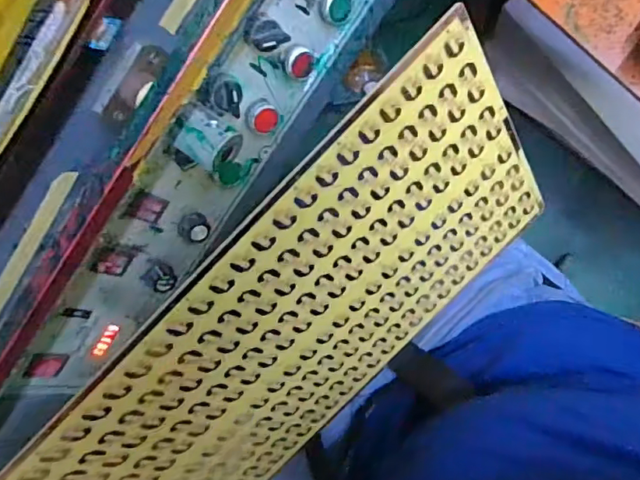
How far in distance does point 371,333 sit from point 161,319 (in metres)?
0.18

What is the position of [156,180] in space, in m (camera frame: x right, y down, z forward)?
(-0.136, -0.050, 0.462)

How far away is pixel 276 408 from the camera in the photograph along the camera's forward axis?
1.390 ft

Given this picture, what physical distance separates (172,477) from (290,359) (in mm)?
130

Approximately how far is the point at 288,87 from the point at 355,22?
88mm

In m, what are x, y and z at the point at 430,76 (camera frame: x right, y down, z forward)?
(0.066, -0.095, 0.299)

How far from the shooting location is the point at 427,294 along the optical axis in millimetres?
438

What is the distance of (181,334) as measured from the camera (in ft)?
1.06

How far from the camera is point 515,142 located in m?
0.38

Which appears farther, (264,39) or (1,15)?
(264,39)

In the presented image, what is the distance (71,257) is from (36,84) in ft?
0.30

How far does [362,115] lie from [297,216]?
70 mm

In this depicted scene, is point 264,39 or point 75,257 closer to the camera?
point 75,257

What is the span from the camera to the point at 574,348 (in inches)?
16.67

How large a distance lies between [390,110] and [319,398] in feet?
0.86

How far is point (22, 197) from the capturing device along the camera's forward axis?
38.6cm

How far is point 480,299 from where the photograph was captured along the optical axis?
0.46m

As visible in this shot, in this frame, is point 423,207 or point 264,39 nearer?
point 423,207

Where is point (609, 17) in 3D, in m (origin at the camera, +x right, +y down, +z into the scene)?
(0.309, -0.237, 0.522)

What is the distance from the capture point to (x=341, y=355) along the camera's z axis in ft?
1.40

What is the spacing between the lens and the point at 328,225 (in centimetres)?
32.9

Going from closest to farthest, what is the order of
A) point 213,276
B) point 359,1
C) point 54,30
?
point 54,30 → point 213,276 → point 359,1

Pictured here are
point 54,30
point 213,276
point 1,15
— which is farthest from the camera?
point 213,276
